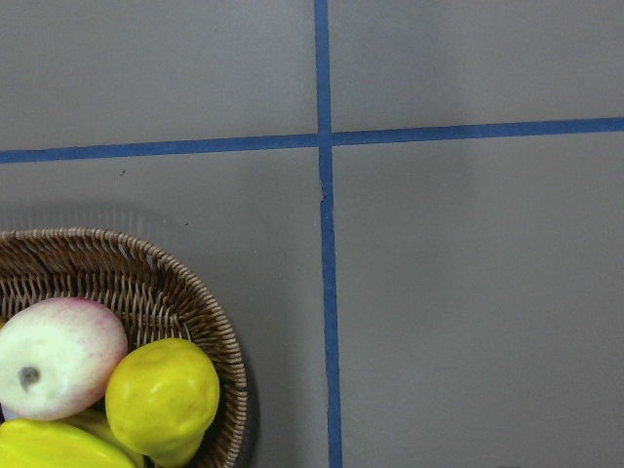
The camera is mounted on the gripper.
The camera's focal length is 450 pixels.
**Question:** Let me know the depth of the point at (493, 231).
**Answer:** It's 33.3 centimetres away.

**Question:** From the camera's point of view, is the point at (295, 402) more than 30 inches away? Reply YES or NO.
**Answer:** NO

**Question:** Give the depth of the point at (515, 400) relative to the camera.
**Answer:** That's 33.3 centimetres.

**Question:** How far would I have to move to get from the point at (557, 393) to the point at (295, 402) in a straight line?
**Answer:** I get 19.4 centimetres.

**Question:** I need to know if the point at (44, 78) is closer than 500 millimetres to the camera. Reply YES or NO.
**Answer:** YES

